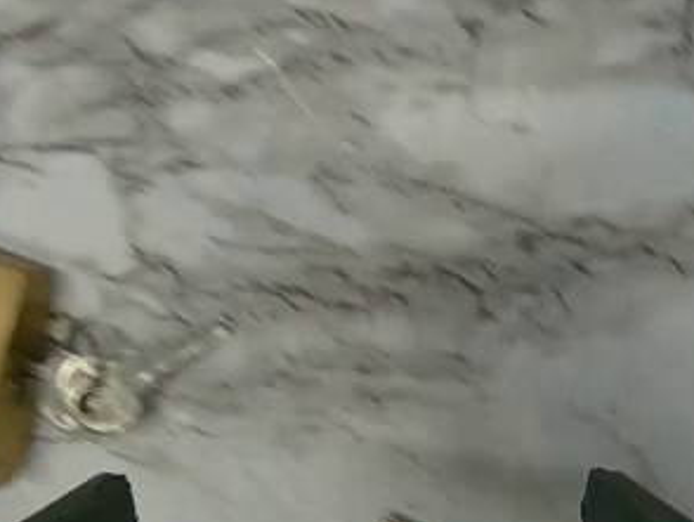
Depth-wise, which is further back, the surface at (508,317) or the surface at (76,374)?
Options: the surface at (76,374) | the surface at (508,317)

the surface at (76,374)

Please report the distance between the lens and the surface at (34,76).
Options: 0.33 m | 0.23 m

0.23 m

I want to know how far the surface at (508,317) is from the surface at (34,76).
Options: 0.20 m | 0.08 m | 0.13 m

0.13 m

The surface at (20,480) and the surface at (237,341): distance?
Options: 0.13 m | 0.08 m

0.08 m

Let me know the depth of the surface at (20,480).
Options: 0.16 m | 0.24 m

0.24 m

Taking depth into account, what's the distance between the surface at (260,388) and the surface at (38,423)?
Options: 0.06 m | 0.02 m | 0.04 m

0.06 m

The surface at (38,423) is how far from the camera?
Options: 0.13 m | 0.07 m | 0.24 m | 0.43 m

0.24 m

